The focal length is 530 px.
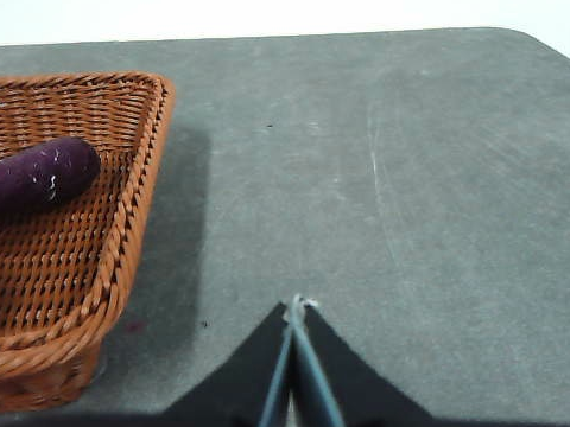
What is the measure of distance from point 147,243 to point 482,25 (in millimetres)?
578

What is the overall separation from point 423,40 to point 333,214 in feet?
1.433

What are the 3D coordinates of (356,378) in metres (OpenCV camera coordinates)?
(0.012, 0.028, 0.090)

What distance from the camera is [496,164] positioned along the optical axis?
42.3 cm

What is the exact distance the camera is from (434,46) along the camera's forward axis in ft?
2.265

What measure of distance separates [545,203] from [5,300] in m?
0.348

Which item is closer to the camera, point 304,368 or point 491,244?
point 304,368

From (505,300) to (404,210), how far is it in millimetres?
100

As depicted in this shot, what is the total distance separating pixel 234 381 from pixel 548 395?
0.212m

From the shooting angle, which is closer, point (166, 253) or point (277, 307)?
point (277, 307)

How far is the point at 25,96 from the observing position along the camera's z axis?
408 mm

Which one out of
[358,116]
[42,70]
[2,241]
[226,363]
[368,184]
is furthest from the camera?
[42,70]

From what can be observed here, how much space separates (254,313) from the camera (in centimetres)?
29.5

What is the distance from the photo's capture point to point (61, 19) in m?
0.662

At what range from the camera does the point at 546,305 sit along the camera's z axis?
0.293 metres

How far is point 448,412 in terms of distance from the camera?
240mm

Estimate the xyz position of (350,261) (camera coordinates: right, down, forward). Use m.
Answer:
(0.041, 0.030, 0.330)

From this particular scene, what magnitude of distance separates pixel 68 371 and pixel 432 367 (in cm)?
16.7

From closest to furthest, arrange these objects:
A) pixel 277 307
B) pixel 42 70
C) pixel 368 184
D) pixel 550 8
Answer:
pixel 277 307
pixel 368 184
pixel 42 70
pixel 550 8

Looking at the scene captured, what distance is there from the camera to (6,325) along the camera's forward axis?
27.6cm

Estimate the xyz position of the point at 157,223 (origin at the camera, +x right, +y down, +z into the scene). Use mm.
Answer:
(-87, 7, 367)

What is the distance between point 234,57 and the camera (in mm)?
665

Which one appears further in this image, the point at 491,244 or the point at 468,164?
the point at 468,164
